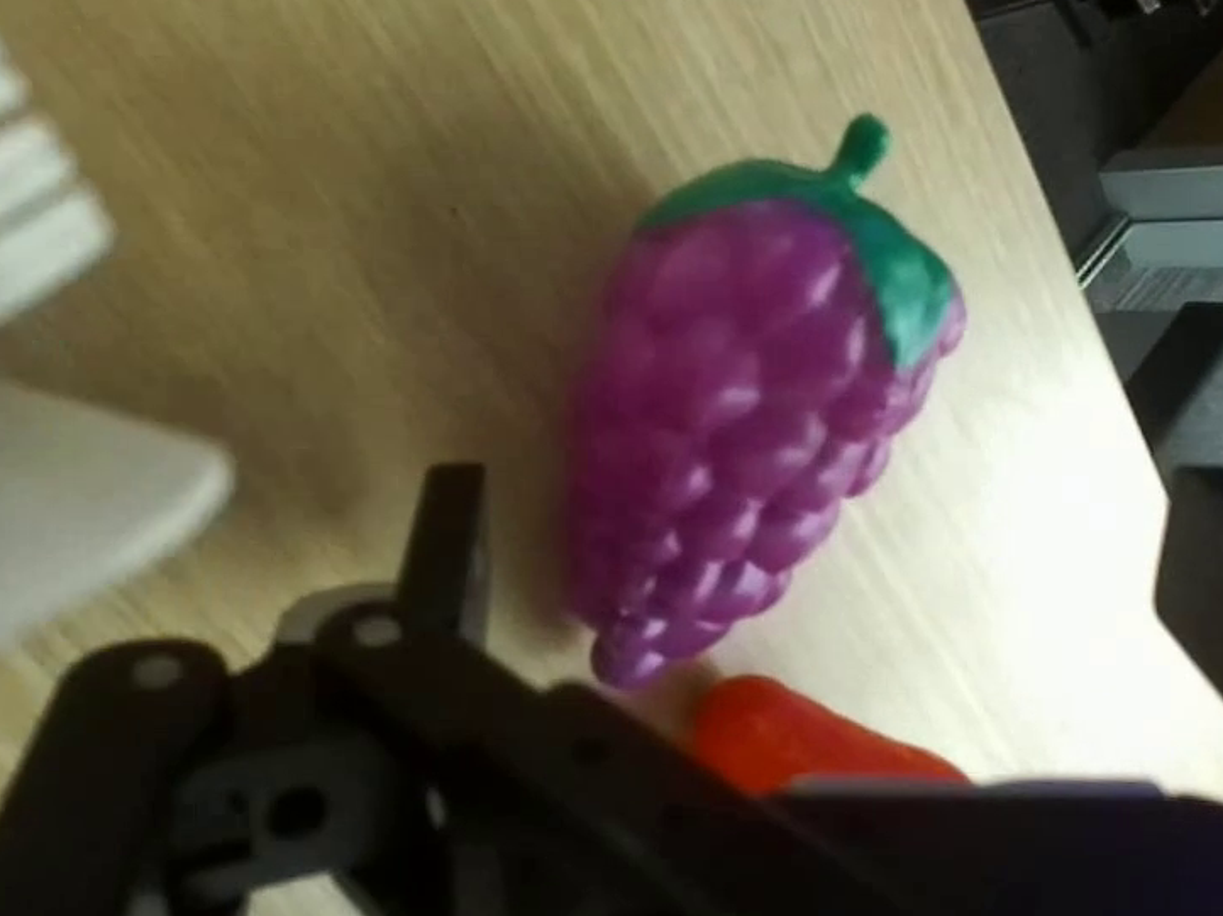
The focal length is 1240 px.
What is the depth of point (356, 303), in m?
0.165
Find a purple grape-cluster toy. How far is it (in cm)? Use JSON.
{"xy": [785, 305], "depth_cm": 15.4}
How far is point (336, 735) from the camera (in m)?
0.111
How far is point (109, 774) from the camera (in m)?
0.094
